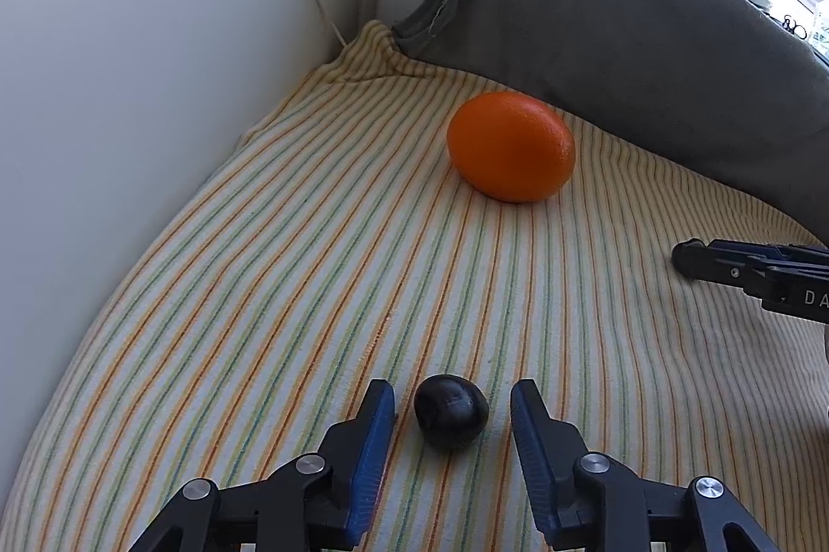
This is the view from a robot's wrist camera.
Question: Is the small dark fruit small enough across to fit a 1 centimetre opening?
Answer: No.

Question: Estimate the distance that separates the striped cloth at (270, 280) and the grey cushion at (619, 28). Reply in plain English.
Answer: That's roughly 32 centimetres.

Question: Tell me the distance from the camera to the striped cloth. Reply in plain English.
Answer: The depth is 14 centimetres.

